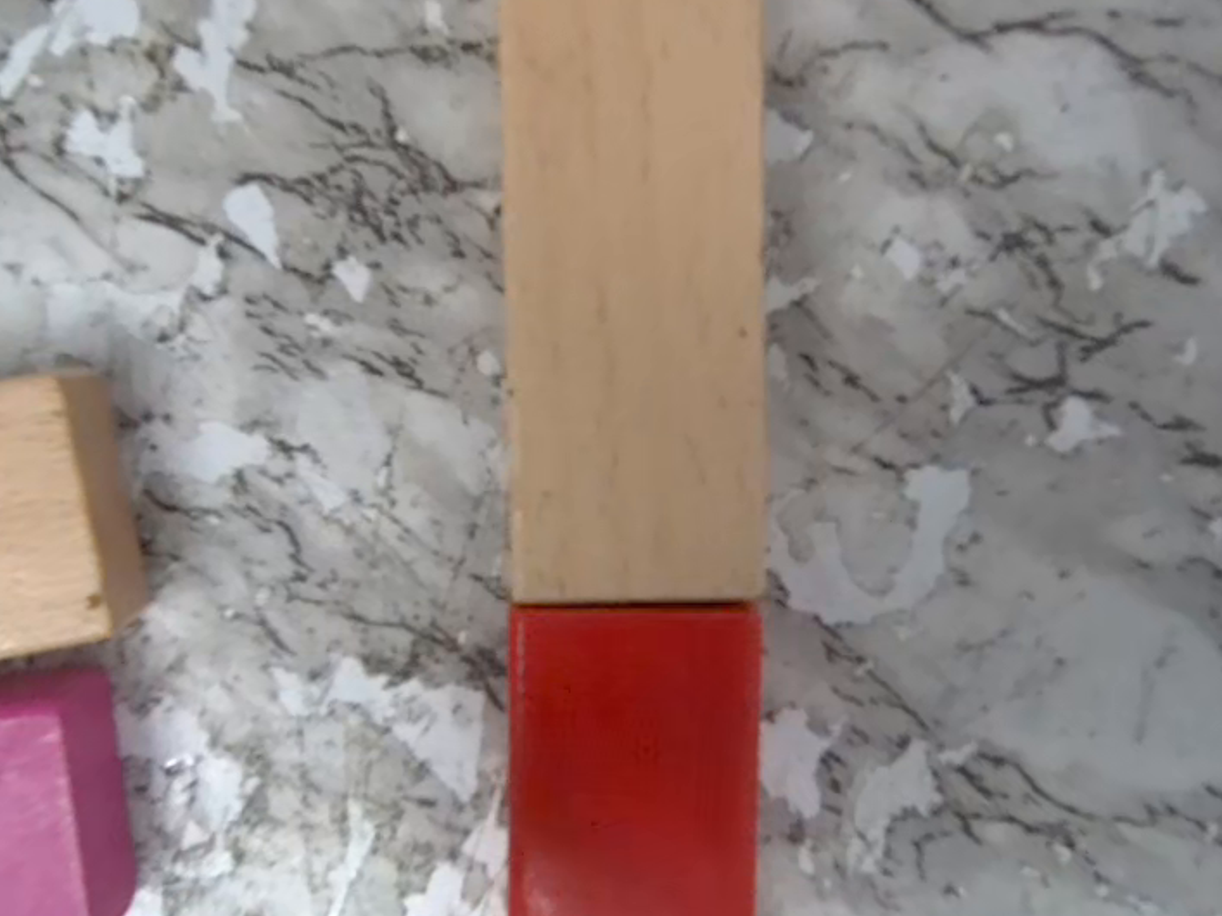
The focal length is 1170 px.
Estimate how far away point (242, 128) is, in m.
0.14
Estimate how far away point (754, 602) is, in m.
0.14
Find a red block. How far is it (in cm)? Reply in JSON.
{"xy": [631, 680], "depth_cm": 13.4}
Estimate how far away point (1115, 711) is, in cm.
15.0
